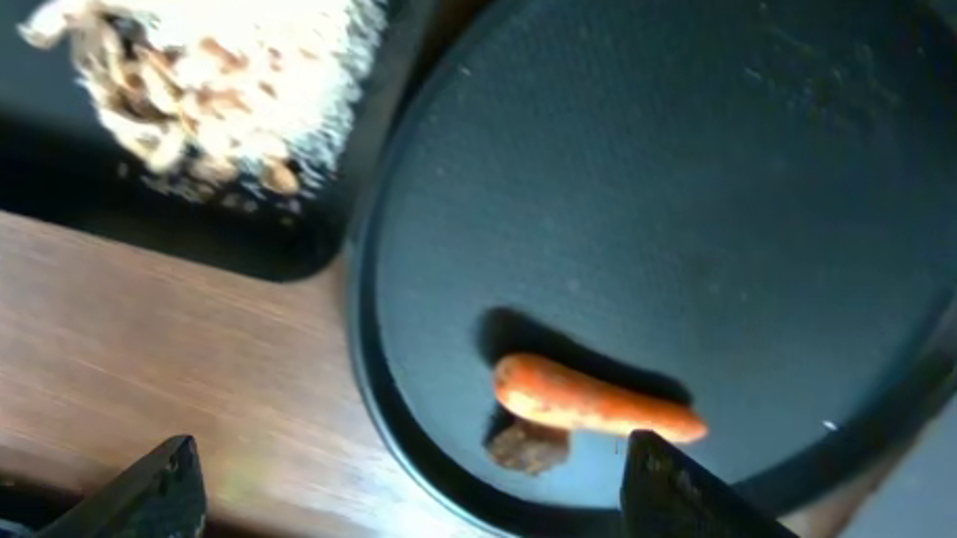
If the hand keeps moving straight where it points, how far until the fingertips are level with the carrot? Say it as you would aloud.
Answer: Twenty-one centimetres
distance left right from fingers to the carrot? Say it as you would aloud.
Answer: Seven centimetres right
